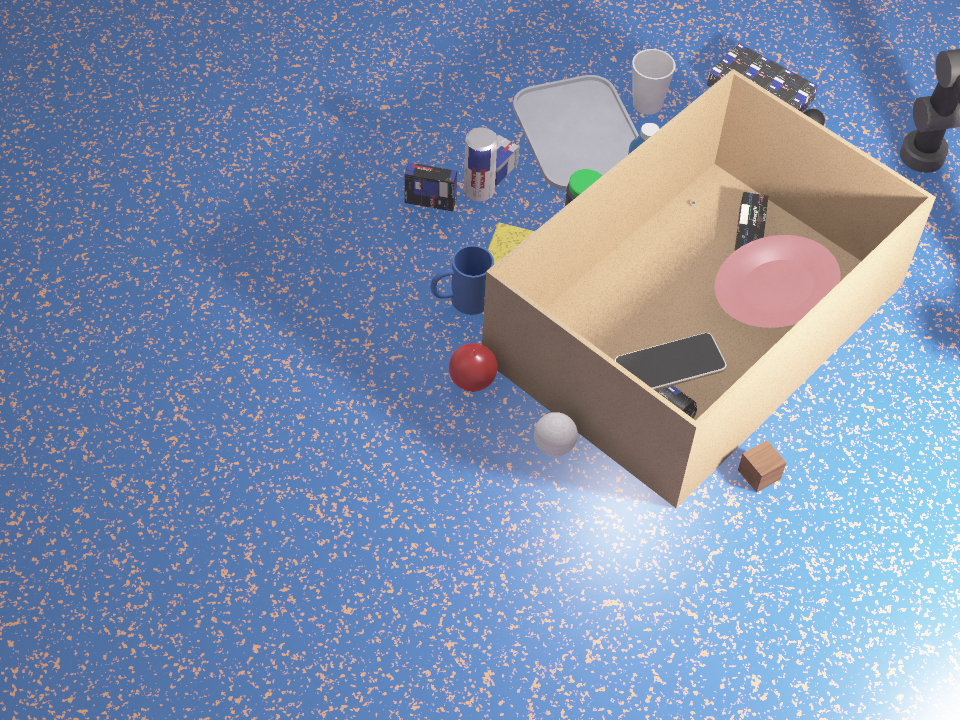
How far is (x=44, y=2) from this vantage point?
3094 mm

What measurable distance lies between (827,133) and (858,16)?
58.7 centimetres

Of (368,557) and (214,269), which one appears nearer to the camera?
(368,557)

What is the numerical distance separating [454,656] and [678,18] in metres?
1.38

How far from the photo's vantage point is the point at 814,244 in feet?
8.85

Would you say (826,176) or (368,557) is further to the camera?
(826,176)

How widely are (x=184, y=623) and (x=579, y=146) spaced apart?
111.0 cm

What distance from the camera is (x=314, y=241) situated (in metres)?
2.78

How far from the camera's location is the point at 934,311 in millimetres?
2735

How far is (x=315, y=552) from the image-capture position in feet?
7.98

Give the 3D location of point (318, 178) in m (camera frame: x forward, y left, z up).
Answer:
(2.861, 0.278, 0.313)

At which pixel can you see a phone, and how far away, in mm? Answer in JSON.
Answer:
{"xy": [675, 361], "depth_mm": 2559}

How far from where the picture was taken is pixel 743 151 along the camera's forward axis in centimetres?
283.3

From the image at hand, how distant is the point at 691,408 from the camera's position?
2530 mm

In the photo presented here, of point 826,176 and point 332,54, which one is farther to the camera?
point 332,54

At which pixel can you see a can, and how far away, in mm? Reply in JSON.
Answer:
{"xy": [480, 164], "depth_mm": 2761}

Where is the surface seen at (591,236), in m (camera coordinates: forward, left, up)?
(2.677, -0.180, 0.199)

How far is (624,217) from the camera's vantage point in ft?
8.98

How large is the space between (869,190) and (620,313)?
0.45m
